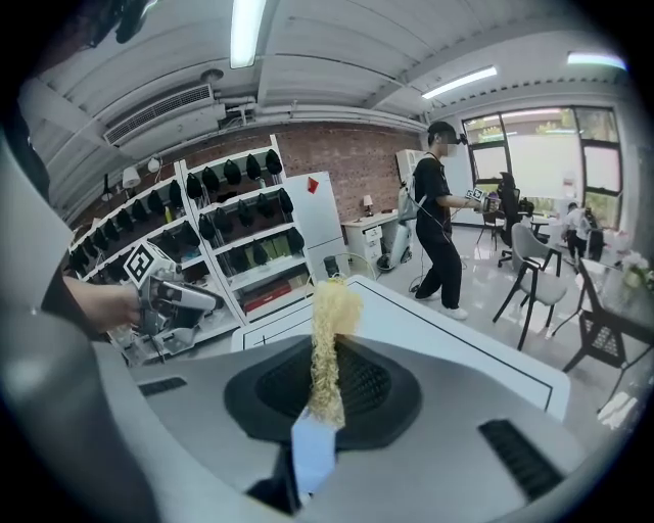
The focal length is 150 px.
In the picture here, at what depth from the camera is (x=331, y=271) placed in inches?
16.87

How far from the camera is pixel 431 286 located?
1.398 m

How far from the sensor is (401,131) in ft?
9.219

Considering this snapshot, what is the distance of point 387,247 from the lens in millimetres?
2855

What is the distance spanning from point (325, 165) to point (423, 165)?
179.7cm

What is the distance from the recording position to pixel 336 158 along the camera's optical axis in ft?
7.699

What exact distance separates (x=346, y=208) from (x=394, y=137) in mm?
2213

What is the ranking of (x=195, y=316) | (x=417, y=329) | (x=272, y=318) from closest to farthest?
(x=195, y=316) < (x=417, y=329) < (x=272, y=318)

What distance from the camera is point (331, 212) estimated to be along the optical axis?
1.853 metres

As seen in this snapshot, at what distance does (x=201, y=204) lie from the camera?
1.304 m

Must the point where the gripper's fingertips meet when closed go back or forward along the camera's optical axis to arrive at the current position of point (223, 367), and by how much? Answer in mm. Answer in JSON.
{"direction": "back", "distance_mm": 56}

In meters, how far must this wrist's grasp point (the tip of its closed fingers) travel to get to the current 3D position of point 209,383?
0.077

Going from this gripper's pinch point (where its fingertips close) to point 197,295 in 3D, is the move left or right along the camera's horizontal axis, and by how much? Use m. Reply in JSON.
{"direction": "left", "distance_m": 0.208}

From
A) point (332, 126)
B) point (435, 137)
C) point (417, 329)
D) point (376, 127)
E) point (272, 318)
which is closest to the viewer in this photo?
point (417, 329)

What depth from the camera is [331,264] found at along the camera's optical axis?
1.378ft

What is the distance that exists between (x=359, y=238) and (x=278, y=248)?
1193mm

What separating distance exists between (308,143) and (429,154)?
1912 millimetres

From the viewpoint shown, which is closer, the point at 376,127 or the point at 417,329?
the point at 417,329

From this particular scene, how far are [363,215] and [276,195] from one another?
174.5 cm

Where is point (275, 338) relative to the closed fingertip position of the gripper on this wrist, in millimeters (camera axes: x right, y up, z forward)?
(-161, -210, 352)

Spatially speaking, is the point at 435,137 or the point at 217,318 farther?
the point at 217,318

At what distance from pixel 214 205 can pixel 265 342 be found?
4.806 ft

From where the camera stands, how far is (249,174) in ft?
4.391

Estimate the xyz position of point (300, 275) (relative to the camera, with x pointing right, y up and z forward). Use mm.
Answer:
(-341, -221, 2028)

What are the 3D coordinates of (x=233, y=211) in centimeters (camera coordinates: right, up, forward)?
(-105.2, 53.1, 154.9)

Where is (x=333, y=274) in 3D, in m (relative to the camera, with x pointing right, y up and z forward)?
(0.020, -0.044, 0.431)

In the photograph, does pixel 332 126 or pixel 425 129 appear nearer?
pixel 332 126
